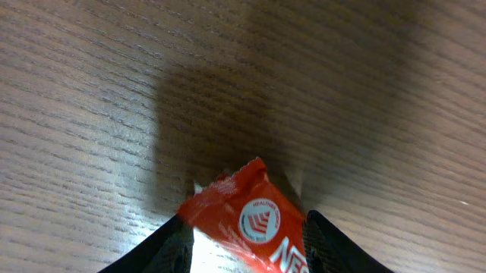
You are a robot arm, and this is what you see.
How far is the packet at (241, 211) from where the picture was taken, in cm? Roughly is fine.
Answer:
Its depth is about 9 centimeters.
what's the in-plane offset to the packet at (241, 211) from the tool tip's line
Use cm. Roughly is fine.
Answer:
You'd go 0 centimeters to the left and 1 centimeter up.
